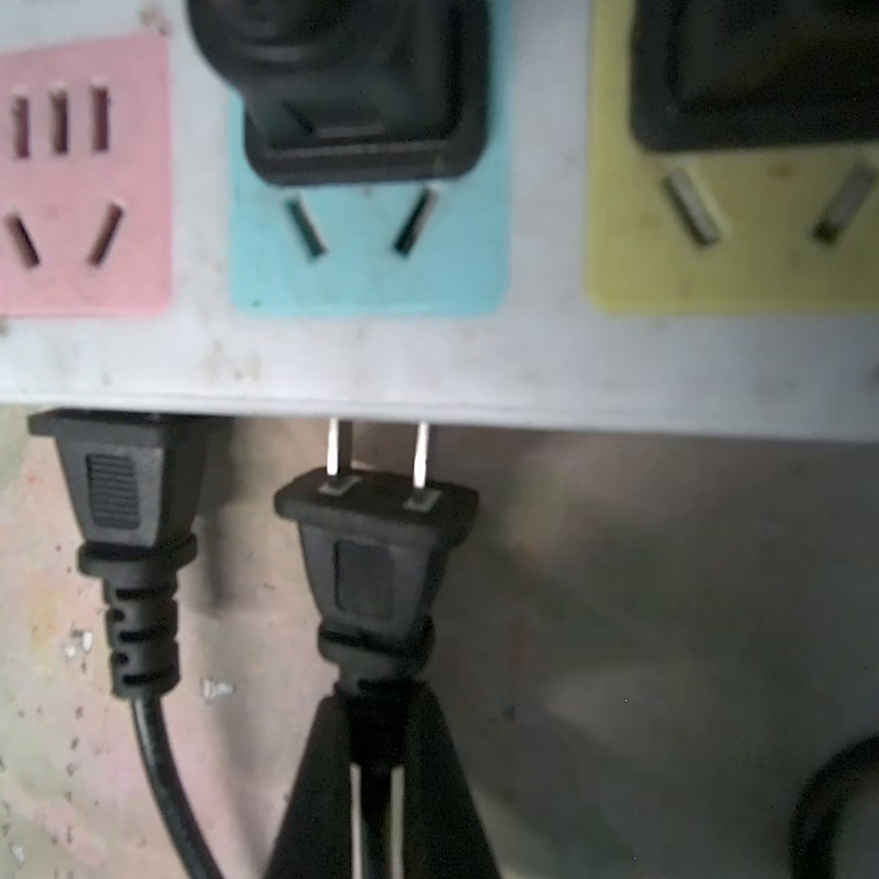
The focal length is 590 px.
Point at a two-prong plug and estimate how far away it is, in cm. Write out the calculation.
Pixel: (381, 523)
Edges: (307, 570), (475, 518)
Size in pixels = √((475 - 307)² + (570 - 518)²) = 176 px
Physical size ≈ 2.5 cm
Distance = focal length · physical size / size in pixels = 590 · 2.5 / 176 = 8.4 cm
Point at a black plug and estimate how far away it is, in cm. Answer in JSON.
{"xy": [130, 458], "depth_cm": 9.1}
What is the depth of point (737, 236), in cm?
6.4
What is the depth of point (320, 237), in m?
0.074
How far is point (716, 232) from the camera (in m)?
0.064
